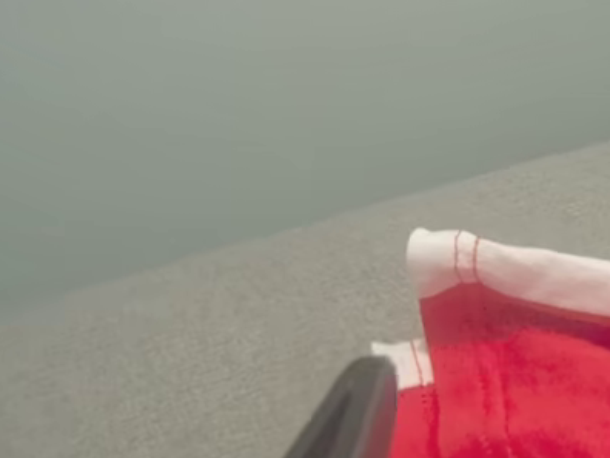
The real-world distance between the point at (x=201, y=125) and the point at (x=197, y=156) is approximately 23 millimetres.
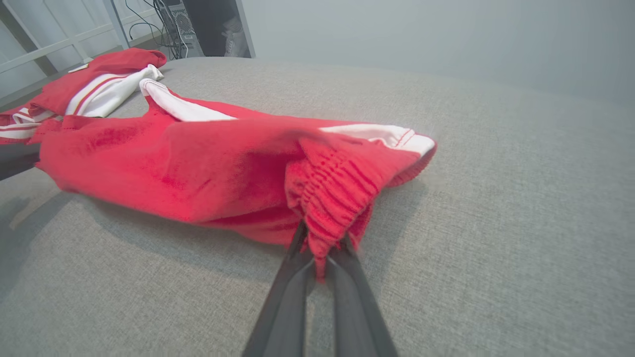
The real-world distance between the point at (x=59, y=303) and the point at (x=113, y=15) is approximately 1369 millimetres.
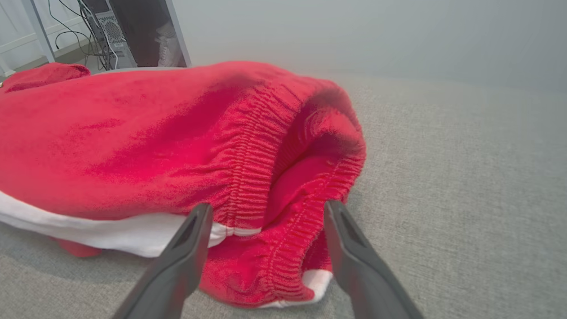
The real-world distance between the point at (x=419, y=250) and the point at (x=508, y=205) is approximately 64 millimetres.
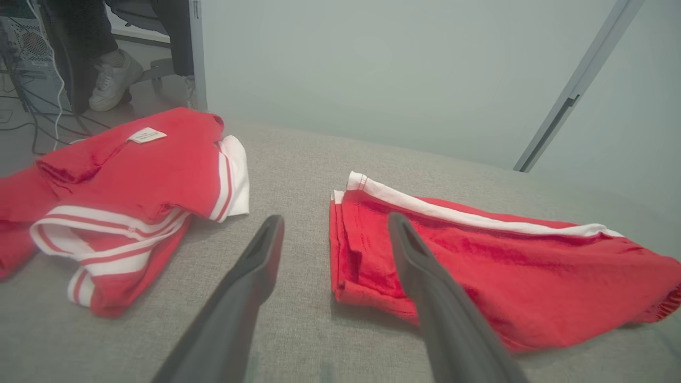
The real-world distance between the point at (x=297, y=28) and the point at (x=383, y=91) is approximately 260 millimetres.
